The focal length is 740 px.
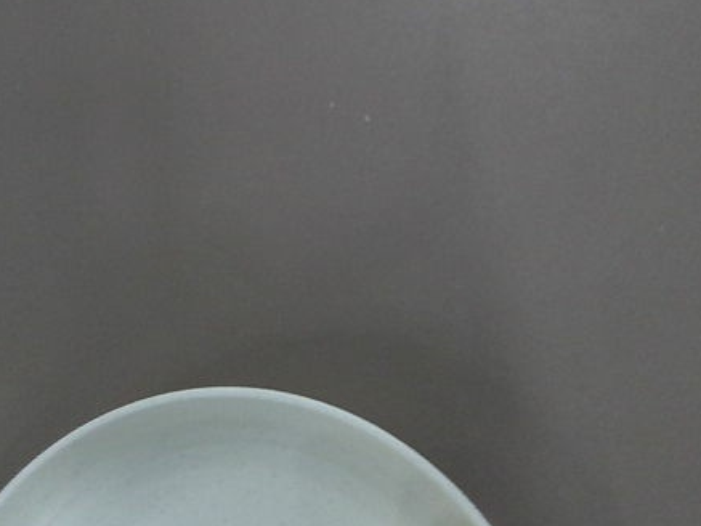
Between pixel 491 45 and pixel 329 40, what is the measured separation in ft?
0.199

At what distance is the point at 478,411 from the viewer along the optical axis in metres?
0.257

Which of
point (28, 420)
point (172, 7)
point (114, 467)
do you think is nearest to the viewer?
point (114, 467)

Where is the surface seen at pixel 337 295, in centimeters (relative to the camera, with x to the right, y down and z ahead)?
(-0.5, 1.2, 26.6)

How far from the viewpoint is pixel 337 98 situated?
0.278 m

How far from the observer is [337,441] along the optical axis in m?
0.241

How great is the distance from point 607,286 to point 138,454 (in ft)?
0.553

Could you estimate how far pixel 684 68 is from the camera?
27.1cm

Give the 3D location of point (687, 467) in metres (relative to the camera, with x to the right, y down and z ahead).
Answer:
(0.108, 0.066, 0.250)

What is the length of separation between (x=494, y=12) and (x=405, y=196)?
0.258 ft

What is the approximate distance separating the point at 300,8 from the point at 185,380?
0.148 metres

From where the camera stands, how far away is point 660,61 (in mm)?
272

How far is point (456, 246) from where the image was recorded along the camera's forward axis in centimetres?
26.6

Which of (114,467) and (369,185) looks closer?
(114,467)

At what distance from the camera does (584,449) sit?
0.829ft

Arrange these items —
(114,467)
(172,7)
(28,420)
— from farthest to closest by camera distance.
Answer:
(172,7)
(28,420)
(114,467)

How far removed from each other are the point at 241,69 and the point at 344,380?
0.408 feet

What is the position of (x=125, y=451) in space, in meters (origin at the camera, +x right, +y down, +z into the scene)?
(-0.075, 0.063, 0.245)

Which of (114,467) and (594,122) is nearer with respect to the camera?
(114,467)

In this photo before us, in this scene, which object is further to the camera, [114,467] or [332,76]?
[332,76]

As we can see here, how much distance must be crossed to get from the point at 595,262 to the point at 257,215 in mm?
121

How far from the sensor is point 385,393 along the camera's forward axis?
0.260 m

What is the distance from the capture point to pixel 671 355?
0.256 m
